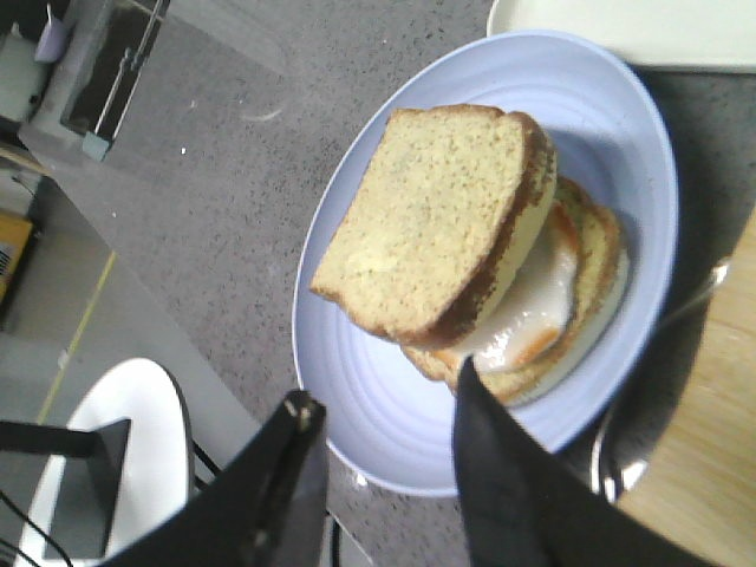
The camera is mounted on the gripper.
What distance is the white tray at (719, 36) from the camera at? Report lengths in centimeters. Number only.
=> 23.3
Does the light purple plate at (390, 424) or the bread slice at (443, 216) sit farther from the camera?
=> light purple plate
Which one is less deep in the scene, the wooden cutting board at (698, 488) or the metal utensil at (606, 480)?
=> wooden cutting board
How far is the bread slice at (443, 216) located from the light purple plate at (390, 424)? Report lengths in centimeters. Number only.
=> 12.1
